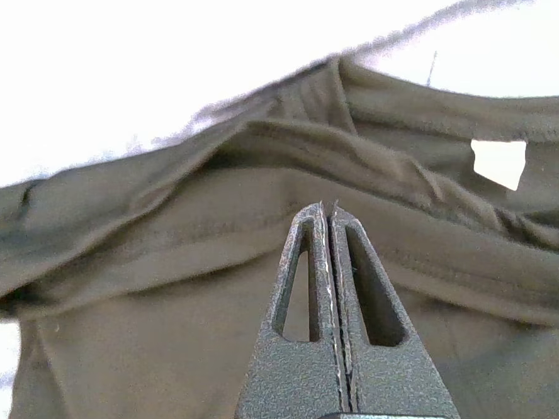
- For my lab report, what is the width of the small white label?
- 2.5cm
